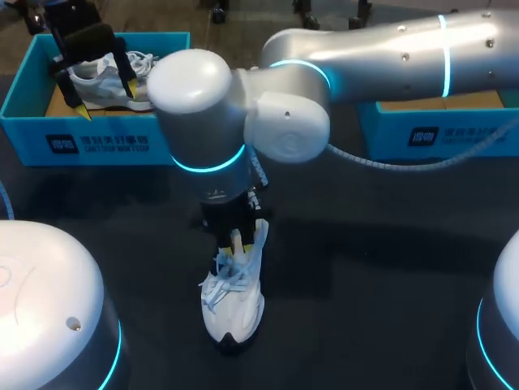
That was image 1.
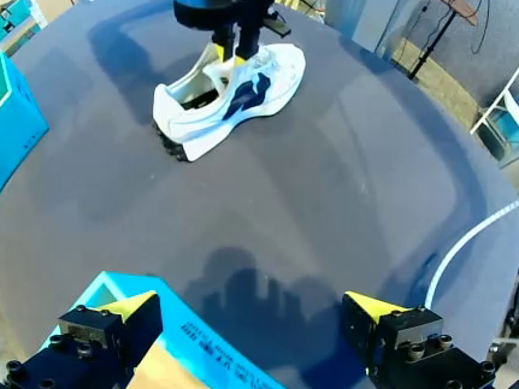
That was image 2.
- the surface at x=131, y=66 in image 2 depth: 45 centimetres
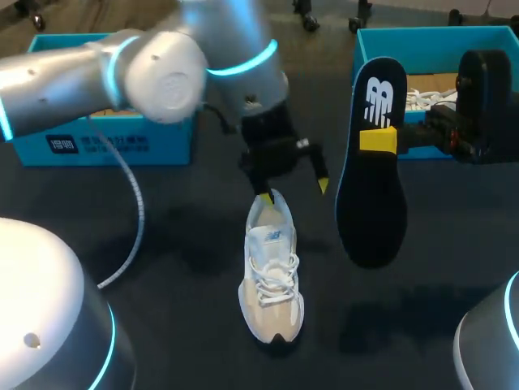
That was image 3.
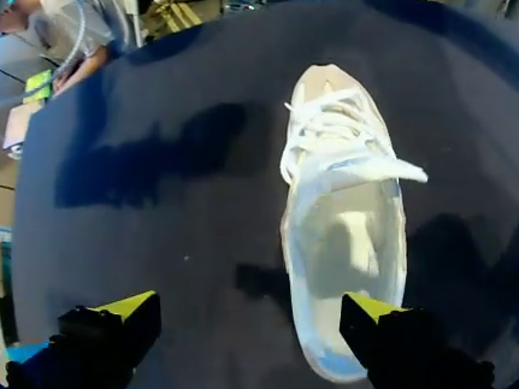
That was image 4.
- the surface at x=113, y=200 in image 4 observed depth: 36 centimetres
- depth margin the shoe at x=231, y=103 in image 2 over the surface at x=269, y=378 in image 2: 8 centimetres
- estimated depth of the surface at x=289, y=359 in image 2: 29 centimetres
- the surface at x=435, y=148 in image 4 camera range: 24 centimetres
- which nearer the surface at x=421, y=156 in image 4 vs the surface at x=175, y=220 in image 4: the surface at x=421, y=156 in image 4
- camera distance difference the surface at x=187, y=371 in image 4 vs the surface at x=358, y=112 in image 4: 8 centimetres
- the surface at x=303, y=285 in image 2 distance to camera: 33 centimetres
